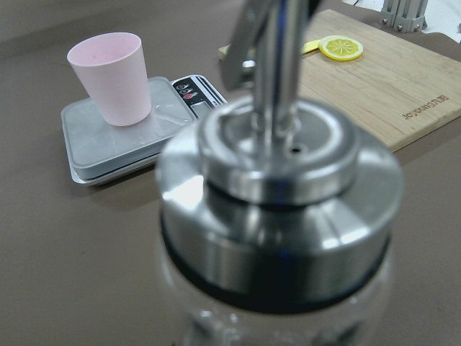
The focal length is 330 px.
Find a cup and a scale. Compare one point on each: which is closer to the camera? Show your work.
Cup: at (108, 64), depth: about 32.1 cm
Scale: at (104, 151), depth: about 36.3 cm
Comparison: 32.1 < 36.3
Closer to the camera: cup
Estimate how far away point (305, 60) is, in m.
0.497
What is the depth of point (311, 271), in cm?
17.2
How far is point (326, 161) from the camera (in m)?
0.172
